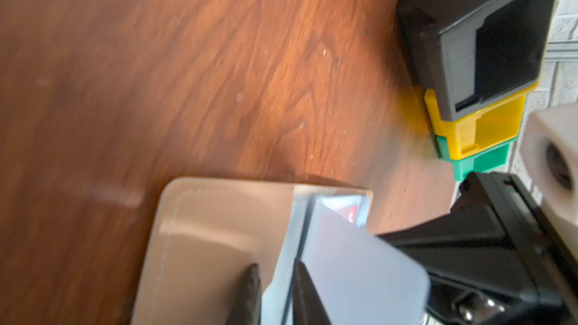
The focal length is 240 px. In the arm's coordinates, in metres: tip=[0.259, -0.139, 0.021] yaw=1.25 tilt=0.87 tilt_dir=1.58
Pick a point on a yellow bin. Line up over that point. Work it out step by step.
Yellow bin: at (474, 137)
Spot straight below the gripper: (262, 257)
Gap right in the picture ≈ 0.284 m
Gap up in the picture ≈ 0.003 m
Picture right, in the arm's axes = (cos(yaw), sin(yaw)) = (cos(1.25), sin(1.25)) = (0.315, 0.949)
Picture up, in the arm's axes = (-sin(yaw), cos(yaw)) = (-0.949, 0.315)
Move = gap right × picture right + gap up × picture up = 0.284 × (0.315, 0.949) + 0.003 × (-0.949, 0.315) = (0.087, 0.270) m
Target = tip + move = (0.259, -0.139) + (0.087, 0.270) = (0.346, 0.131) m
Length of the move = √(0.087² + 0.270²) = 0.284 m
Lined up before the move (within 0.02 m)? 0.284 ≥ 0.02, so no
